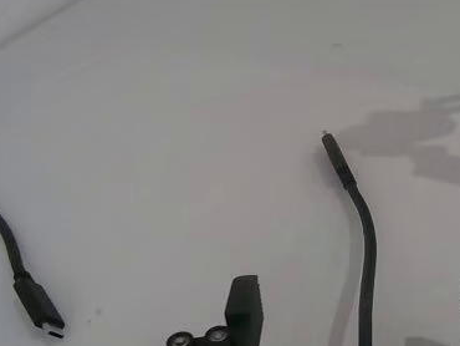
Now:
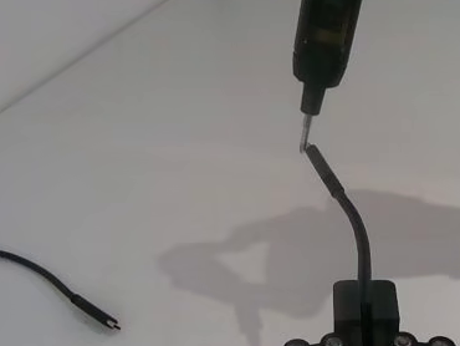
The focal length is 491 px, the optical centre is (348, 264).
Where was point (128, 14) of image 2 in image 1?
out of view
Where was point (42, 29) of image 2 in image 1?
out of view
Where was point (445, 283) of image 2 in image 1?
out of view
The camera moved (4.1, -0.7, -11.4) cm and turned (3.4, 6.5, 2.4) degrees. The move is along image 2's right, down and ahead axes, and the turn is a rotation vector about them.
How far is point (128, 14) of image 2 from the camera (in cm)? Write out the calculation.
In image 1: out of view, so can't triangulate
Depth by eye: about 68.3 cm
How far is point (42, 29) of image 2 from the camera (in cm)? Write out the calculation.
In image 1: out of view, so can't triangulate
Depth by eye: about 57.3 cm
